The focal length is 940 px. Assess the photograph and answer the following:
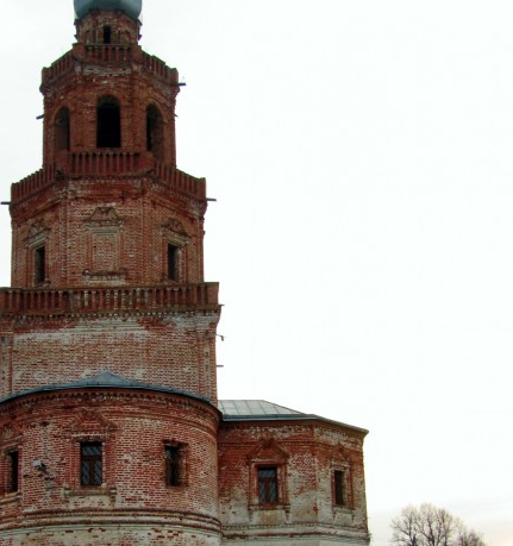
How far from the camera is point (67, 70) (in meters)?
24.0

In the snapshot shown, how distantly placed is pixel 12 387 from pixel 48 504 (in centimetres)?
455

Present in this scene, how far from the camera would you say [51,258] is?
883 inches

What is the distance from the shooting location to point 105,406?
17.6 metres

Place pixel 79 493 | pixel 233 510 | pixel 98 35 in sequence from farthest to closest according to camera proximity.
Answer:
pixel 98 35
pixel 233 510
pixel 79 493

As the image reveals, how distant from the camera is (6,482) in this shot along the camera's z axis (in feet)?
58.7

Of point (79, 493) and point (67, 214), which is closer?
point (79, 493)

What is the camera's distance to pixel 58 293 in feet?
70.1

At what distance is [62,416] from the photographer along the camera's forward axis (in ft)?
57.4

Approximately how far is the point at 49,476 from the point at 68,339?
15.1 ft

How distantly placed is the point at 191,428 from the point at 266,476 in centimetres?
349

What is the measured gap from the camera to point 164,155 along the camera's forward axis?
24.0 m

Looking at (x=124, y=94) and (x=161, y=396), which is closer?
(x=161, y=396)

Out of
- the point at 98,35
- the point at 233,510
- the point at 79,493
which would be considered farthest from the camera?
the point at 98,35

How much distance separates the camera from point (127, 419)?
17662mm

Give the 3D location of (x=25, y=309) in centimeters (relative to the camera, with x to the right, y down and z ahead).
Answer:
(-528, 84, 2125)

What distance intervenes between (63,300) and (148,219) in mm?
2901

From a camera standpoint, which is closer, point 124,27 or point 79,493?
point 79,493

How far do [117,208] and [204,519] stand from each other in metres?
7.93

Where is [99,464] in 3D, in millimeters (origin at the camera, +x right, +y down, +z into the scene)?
(-2944, 3592, 17395)

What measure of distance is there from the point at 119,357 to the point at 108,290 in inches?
61.1

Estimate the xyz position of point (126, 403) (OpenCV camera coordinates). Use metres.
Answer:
(-2.46, 2.49, 17.70)

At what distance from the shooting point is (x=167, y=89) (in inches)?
970
